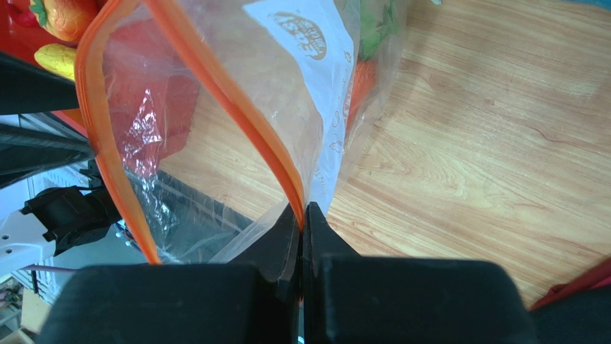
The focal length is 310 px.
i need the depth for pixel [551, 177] 28.5 centimeters
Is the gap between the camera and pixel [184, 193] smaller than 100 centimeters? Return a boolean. True
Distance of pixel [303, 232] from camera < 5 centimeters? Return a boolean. False
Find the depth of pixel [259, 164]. 41.6 centimeters
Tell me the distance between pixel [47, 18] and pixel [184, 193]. 28.7 centimeters
